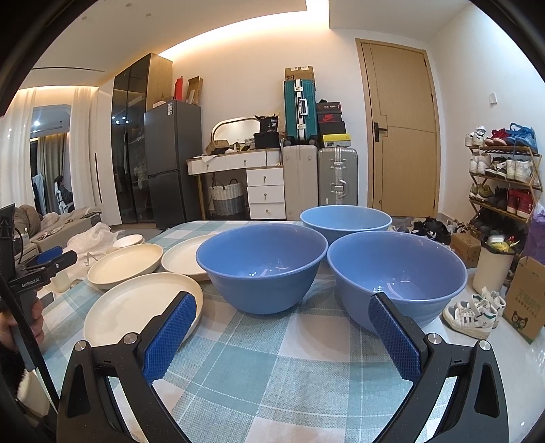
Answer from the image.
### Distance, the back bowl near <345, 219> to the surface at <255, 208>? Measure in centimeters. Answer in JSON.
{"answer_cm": 198}

